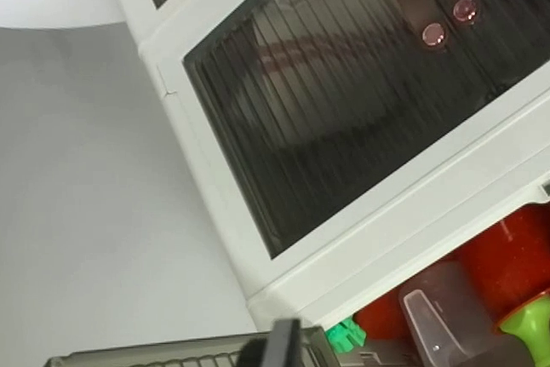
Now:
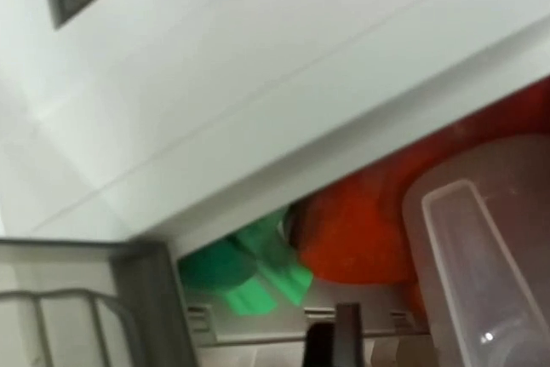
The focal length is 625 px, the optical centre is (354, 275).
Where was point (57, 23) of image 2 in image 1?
[272, 258]
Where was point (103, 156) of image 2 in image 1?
[298, 301]
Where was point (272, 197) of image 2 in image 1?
[357, 307]
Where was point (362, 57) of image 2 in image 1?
[380, 265]
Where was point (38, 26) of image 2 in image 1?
[265, 259]
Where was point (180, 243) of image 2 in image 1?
[327, 325]
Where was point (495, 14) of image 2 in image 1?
[414, 252]
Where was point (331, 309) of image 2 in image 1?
[373, 352]
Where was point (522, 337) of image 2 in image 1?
[452, 345]
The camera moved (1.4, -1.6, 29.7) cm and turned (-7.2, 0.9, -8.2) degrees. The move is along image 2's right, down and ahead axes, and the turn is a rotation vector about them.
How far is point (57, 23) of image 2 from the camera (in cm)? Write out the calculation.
Match in image 1: (272, 258)
Lens distortion: small
Without the rotation = (272, 258) rotated by (7.2, -0.9, 8.2) degrees = (270, 166)
Disparity in x = 270 − 57 = 213 px
Pixels from centre = 270 − 354 = -84 px
Depth = (focal length × move right − pixels from centre × move ahead) / disparity = (625 × 1.4 − (-84) × 29.7) / 213 = (875 − (-2494.8)) / 213 = 3369.8 / 213 = 15.8 cm
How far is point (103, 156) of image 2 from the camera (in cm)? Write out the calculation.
Match in image 1: (298, 301)
Lens distortion: small
Without the rotation = (298, 301) rotated by (7.2, -0.9, 8.2) degrees = (290, 214)
Disparity in x = 290 − 103 = 187 px
Pixels from centre = 290 − 354 = -64 px
Depth = (focal length × move right − pixels from centre × move ahead) / disparity = (625 × 1.4 − (-64) × 29.7) / 187 = (875 − (-1900.8)) / 187 = 2775.8 / 187 = 14.8 cm
